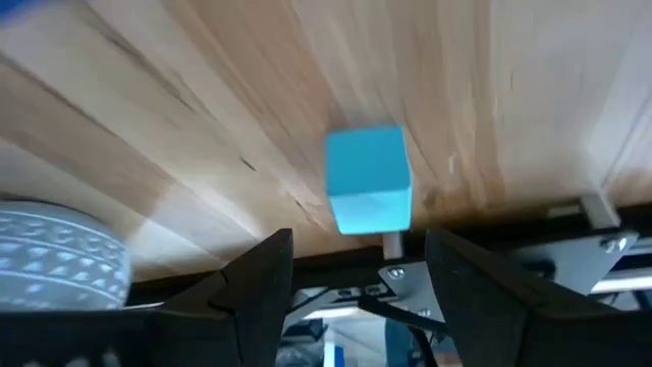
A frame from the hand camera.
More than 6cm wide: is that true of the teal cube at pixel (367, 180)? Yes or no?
No
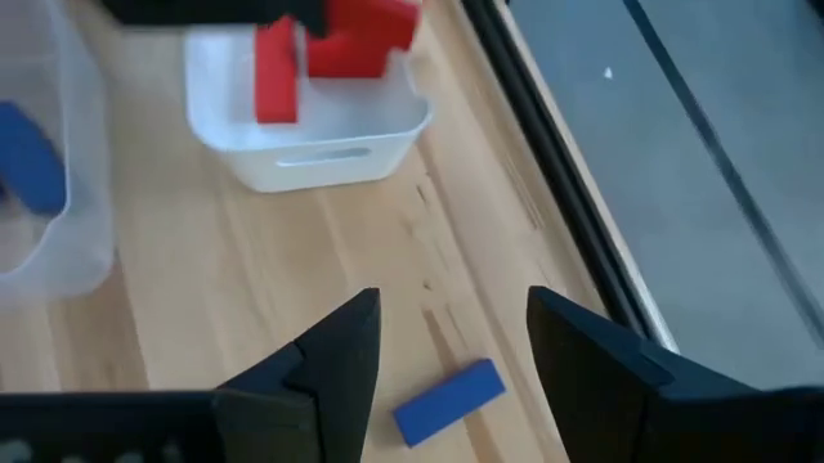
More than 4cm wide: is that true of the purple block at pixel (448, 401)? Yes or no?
No
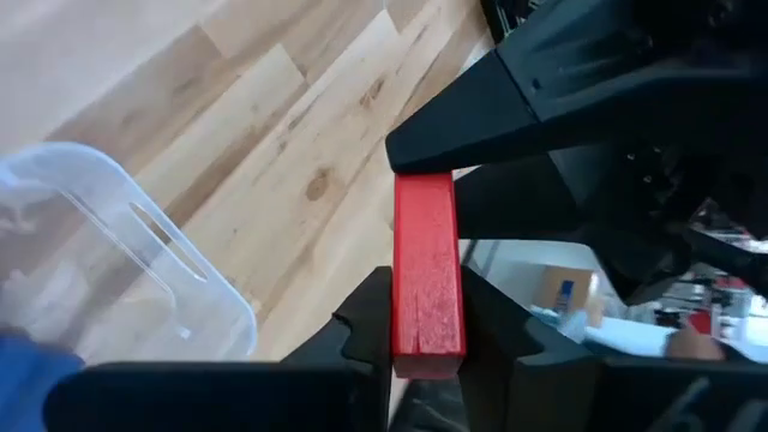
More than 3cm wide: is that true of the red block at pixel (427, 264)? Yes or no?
No
